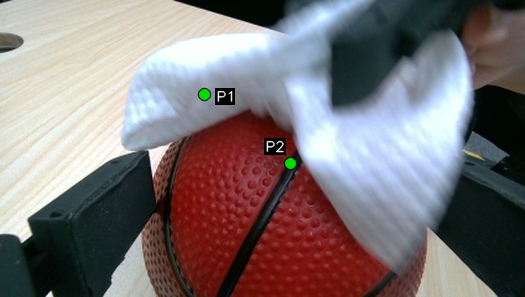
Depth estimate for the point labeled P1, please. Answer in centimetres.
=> 8.1
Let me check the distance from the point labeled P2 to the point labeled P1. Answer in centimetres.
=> 3.3
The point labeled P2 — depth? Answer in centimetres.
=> 7.3
